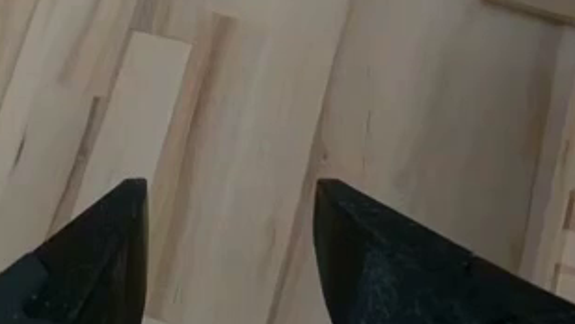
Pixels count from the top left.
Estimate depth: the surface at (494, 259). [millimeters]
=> ~399 millimeters
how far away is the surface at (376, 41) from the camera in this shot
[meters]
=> ~0.409 meters
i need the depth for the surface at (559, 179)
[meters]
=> ~0.244 meters
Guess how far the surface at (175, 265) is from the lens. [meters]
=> ~0.379 meters
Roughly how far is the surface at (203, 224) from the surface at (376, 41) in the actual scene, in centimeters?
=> ~16.5 centimeters
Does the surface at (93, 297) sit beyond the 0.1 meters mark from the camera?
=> No
